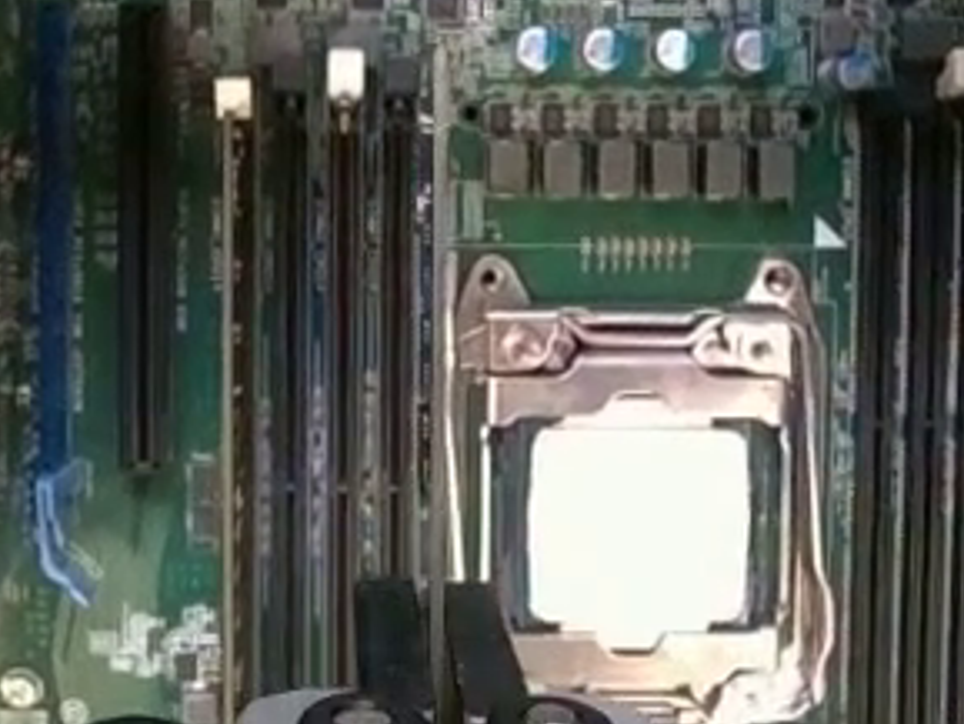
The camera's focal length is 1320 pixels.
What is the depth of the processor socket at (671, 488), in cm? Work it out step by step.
Actual size ≈ 7.1 cm
Endpoints: (462, 498), (822, 482)
Apparent size = √((822 − 462)² + (498 − 482)²) = 360 px
Depth = focal length × actual size ÷ apparent size = 1320 × 7.1 ÷ 360 = 26.0 cm
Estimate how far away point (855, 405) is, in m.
0.259
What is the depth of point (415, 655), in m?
0.128
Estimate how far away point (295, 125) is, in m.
0.250
